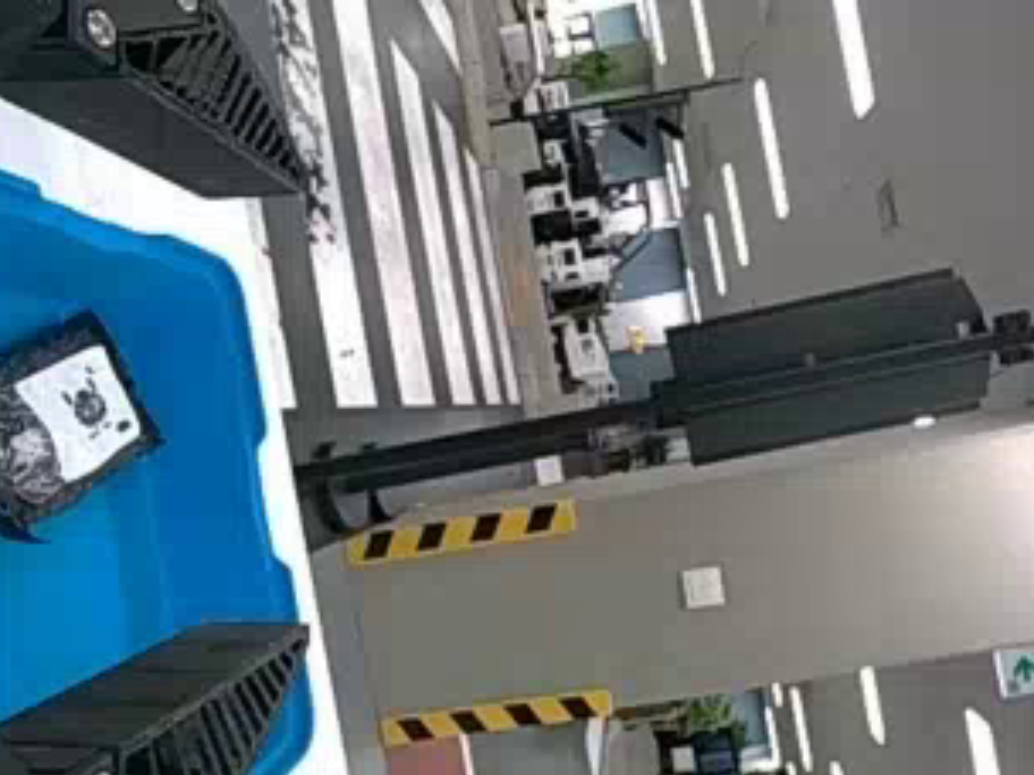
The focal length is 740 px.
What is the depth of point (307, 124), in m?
2.846
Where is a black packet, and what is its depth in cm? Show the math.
Pixel: (59, 423)
Opposite edges: (11, 352), (84, 498)
Apparent size = √((84 - 11)² + (498 - 352)²) = 163 px
Physical size ≈ 8.1 cm
Depth = focal length · physical size / apparent size = 740 · 8.1 / 163 = 36.8 cm
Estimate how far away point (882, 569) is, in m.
2.366
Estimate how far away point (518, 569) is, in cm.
246.2
